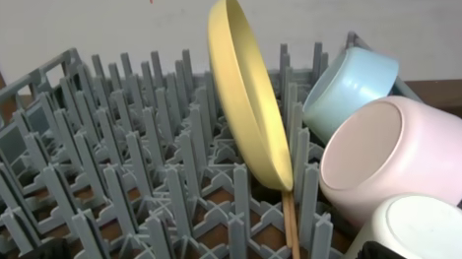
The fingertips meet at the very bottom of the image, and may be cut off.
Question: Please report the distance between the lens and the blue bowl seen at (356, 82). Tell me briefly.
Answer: 12.3 inches.

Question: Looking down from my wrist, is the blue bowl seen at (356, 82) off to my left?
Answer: No.

